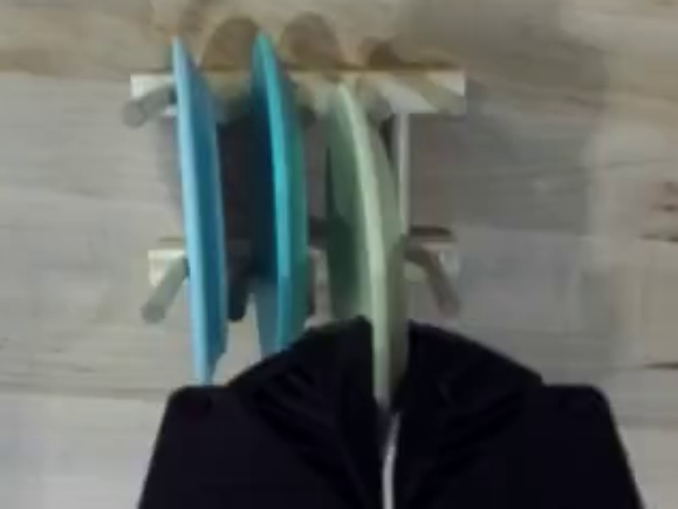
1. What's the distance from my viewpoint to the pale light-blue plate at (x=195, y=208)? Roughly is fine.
Seen from the camera, the pale light-blue plate at (x=195, y=208) lies at a depth of 224 mm.
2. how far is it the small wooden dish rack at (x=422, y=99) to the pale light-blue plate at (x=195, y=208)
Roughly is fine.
The direct distance between the small wooden dish rack at (x=422, y=99) and the pale light-blue plate at (x=195, y=208) works out to 115 mm.
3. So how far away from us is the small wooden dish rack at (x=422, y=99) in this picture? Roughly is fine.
The distance from the camera to the small wooden dish rack at (x=422, y=99) comes out to 300 mm.
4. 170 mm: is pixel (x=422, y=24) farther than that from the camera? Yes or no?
Yes.
